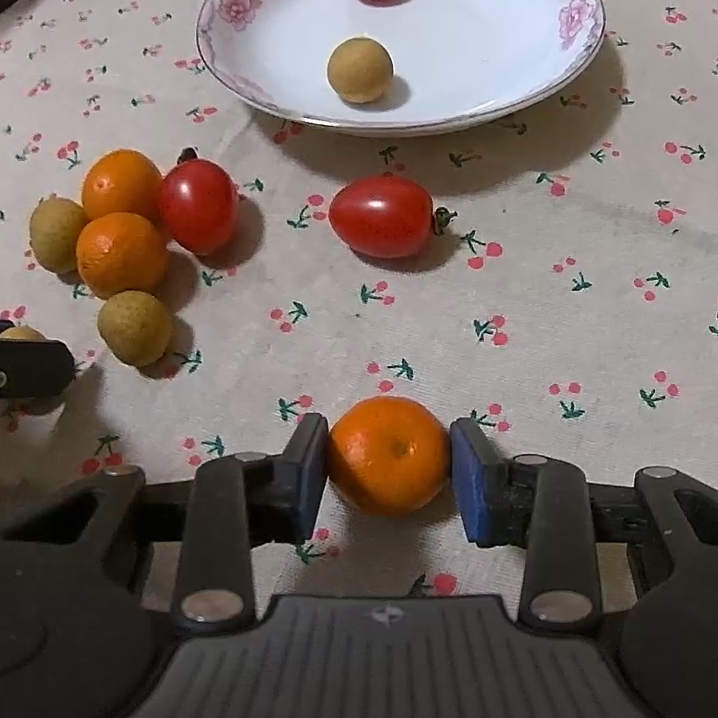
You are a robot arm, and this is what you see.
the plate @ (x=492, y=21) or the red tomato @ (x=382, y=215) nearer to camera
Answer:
The red tomato is closer.
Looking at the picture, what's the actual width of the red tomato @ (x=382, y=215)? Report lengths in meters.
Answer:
Probably around 0.036m.
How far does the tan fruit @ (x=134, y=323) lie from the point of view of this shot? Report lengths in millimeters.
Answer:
The camera is 186mm from the tan fruit @ (x=134, y=323).
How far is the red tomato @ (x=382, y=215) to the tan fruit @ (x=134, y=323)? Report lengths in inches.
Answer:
The distance is about 3.6in.
